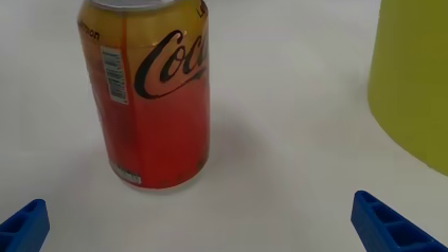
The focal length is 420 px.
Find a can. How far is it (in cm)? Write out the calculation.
Position in the image: (147, 78)
Edge pixels: (89, 77), (207, 75)
Size in the image = √((207 − 89)² + (77 − 75)²) = 118 px
Actual size ≈ 6.1 cm
Distance from the camera = focal length × actual size ÷ size in the image = 420 × 6.1 ÷ 118 = 21.7 cm
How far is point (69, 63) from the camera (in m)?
0.371
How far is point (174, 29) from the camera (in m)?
0.189
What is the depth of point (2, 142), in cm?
28.7
